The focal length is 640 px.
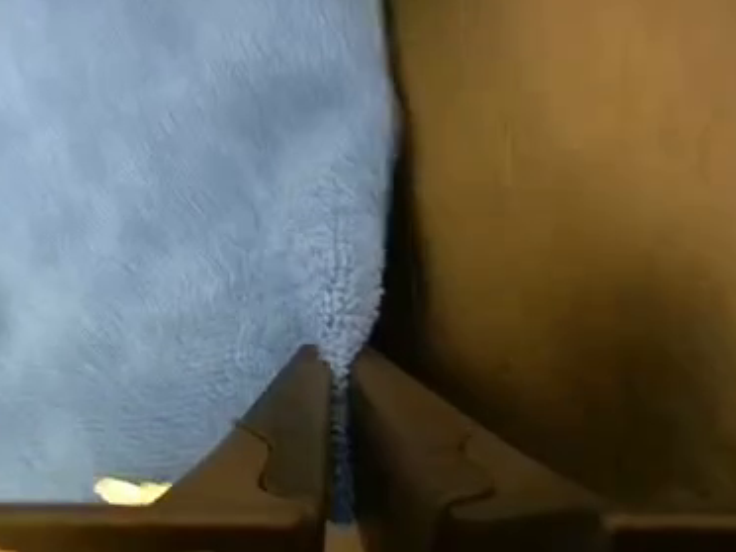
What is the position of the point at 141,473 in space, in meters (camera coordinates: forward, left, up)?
(0.130, 0.047, -0.041)

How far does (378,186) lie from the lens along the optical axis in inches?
4.50

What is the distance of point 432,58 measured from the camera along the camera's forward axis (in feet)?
0.391

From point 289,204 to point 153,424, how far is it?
5.4 cm

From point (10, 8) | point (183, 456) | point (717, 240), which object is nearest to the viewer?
point (717, 240)

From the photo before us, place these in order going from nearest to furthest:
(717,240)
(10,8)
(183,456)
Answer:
(717,240), (183,456), (10,8)

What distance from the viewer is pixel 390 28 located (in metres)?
0.122

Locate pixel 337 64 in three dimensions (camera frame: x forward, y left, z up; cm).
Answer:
(11.8, 0.6, 3.9)

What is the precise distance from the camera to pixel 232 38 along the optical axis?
0.411 ft

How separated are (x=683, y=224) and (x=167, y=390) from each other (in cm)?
9.7

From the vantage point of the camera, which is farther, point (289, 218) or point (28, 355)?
point (28, 355)

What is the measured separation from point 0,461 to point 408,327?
104mm

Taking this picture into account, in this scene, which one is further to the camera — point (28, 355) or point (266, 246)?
point (28, 355)

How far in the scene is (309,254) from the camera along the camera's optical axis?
116 mm

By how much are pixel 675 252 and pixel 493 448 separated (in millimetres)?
52

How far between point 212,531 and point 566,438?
0.284 ft

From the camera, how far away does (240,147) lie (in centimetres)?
12.5

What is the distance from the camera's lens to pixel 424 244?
0.119 meters

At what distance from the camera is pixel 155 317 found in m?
0.130

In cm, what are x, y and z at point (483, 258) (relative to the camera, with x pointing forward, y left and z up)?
(11.6, -1.9, 0.3)

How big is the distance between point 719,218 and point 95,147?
0.120 meters

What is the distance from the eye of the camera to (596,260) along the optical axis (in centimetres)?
11.0

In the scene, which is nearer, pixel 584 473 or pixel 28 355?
pixel 584 473
